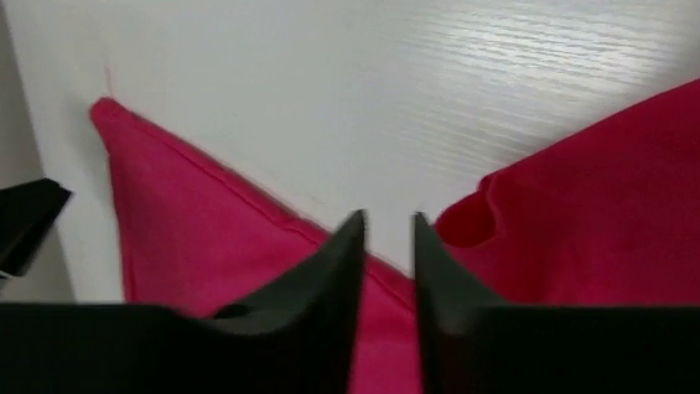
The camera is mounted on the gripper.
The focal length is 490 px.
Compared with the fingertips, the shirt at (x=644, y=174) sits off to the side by 8.3 centimetres to the right.
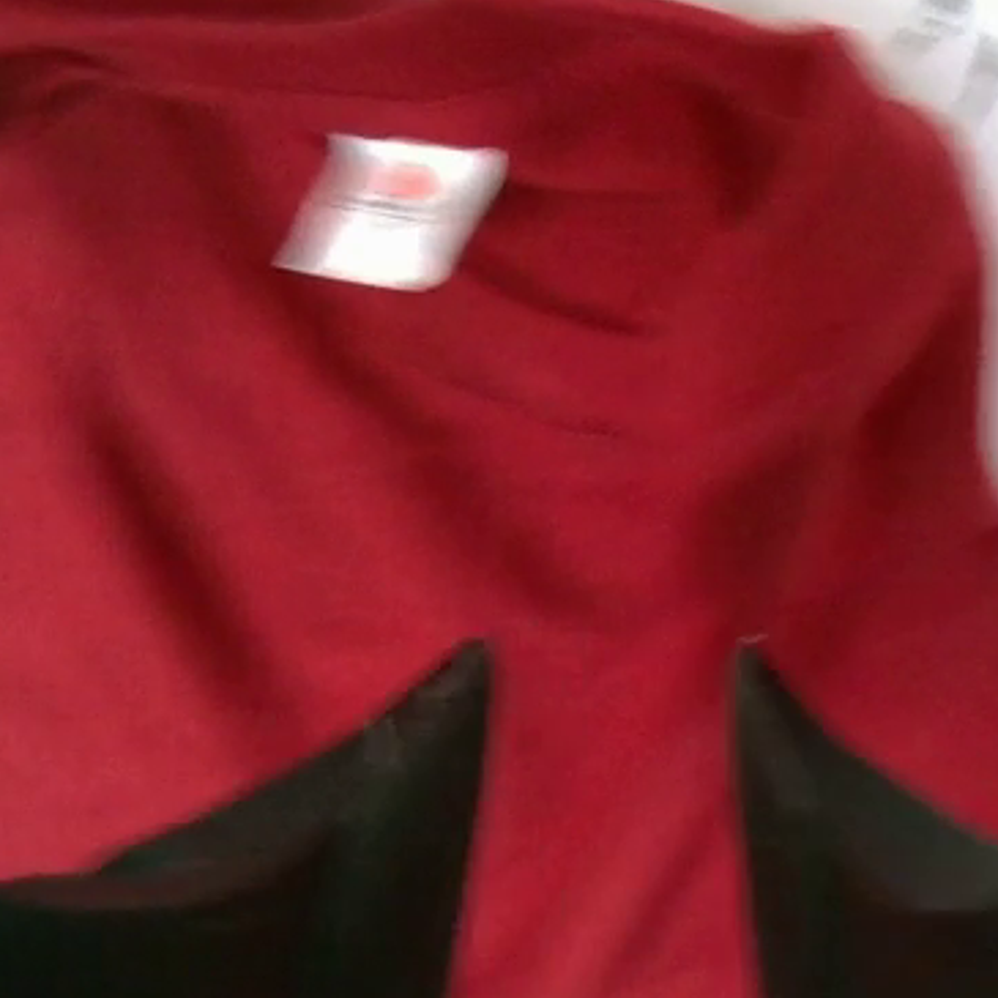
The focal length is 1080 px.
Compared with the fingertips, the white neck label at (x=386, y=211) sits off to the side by 4.1 centimetres to the left.
